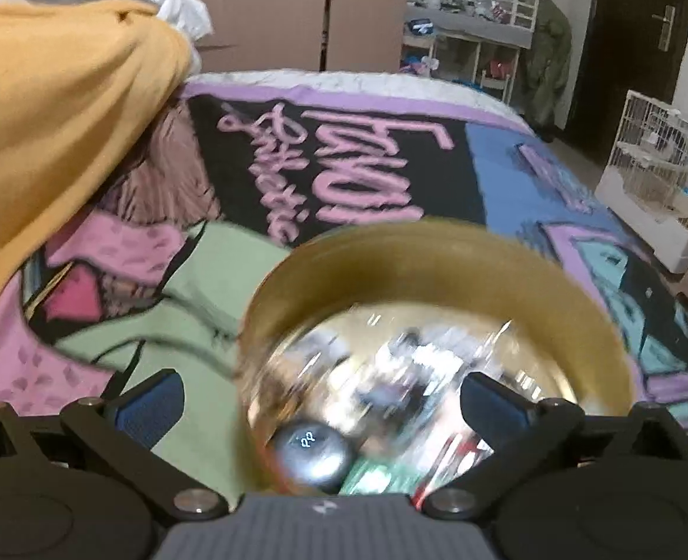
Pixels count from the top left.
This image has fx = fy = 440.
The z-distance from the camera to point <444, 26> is 6.8 ft.
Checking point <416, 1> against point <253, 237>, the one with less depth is point <253, 237>.
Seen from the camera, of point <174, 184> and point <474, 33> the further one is point <474, 33>.
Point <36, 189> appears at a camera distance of 1.2 ft.
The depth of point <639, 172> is 5.3 ft.
